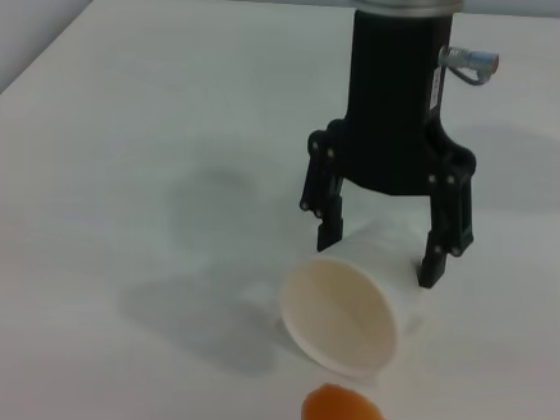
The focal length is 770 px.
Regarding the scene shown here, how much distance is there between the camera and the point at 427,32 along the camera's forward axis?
1.135 feet

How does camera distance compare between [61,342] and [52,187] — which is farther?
[52,187]

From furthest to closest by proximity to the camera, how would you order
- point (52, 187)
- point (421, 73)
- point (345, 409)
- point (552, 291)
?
point (52, 187)
point (552, 291)
point (345, 409)
point (421, 73)

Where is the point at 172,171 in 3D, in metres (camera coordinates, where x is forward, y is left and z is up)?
(0.596, 0.083, 0.030)

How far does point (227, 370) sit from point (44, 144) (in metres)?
0.285

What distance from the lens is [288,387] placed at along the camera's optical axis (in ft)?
1.396

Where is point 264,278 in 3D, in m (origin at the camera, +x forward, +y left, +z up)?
(0.498, 0.010, -0.044)

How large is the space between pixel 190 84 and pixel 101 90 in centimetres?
8.1

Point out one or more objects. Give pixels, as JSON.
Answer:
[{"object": "tipped cup", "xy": [346, 309]}]

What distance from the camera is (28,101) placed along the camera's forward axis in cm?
68.1

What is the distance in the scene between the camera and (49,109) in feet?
2.195

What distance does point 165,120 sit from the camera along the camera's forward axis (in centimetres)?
66.0

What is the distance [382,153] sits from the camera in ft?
1.271

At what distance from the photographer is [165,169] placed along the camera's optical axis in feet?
1.964

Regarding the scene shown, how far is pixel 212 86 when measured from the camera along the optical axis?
0.712 metres

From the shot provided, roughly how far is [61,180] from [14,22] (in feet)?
0.719

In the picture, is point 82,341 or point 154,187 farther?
point 154,187

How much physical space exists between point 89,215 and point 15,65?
256 millimetres
